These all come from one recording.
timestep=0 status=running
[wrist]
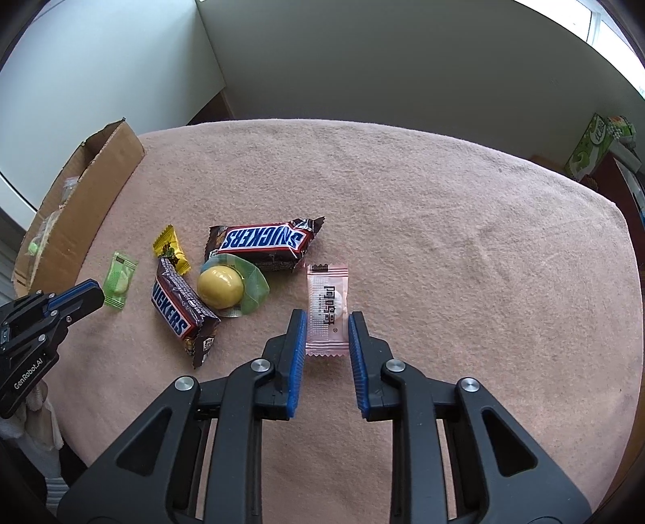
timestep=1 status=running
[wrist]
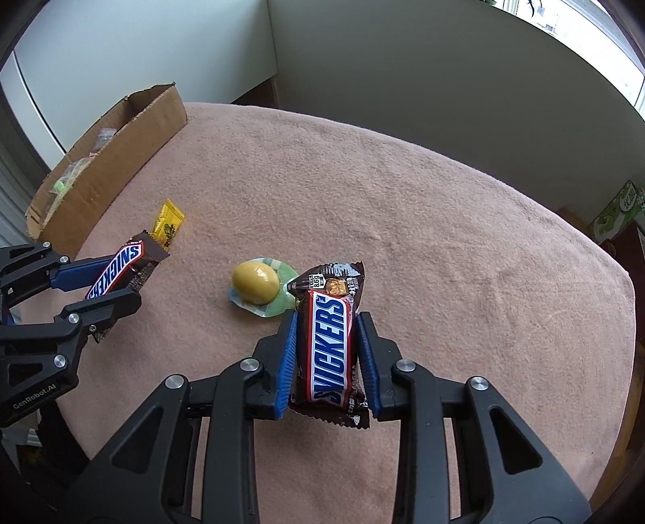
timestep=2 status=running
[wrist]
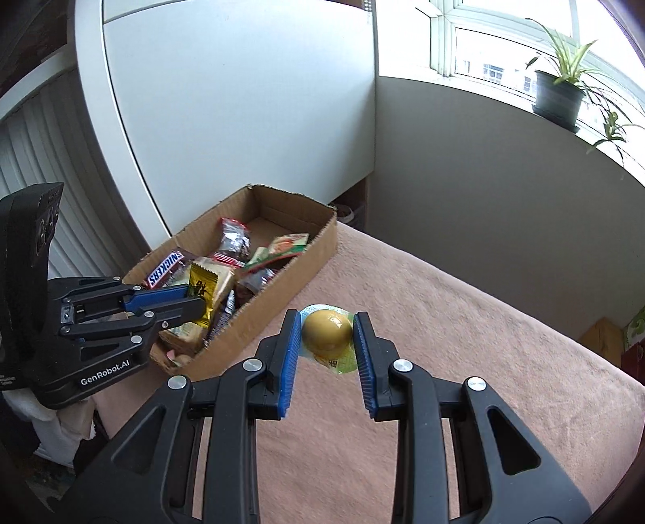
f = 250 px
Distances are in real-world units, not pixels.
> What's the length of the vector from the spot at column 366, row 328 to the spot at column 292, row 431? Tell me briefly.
Around 15cm.
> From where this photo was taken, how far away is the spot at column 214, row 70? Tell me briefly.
Maybe 26cm.
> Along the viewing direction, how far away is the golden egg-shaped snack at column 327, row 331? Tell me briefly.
That's 11cm.
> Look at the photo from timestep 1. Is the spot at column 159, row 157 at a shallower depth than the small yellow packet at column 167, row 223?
No
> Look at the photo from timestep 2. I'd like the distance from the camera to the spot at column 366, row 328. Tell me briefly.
That's 10cm.
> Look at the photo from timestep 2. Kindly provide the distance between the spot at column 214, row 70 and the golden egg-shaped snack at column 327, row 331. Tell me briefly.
Roughly 38cm.
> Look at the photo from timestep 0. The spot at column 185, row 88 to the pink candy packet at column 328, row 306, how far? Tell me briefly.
About 68cm apart.
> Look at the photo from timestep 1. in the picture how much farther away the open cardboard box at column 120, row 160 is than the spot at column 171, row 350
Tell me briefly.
I'd say 6cm.
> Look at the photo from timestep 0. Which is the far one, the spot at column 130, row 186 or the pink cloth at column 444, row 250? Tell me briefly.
The spot at column 130, row 186 is more distant.
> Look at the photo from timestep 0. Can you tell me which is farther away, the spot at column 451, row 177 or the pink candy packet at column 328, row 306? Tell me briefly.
The spot at column 451, row 177, it's more distant.
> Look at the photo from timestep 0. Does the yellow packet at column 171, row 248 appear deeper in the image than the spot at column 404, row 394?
Yes
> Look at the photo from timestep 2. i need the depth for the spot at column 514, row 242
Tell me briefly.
The camera is 56cm from the spot at column 514, row 242.
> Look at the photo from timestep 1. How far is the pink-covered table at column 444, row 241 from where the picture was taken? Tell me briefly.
It's 16cm away.
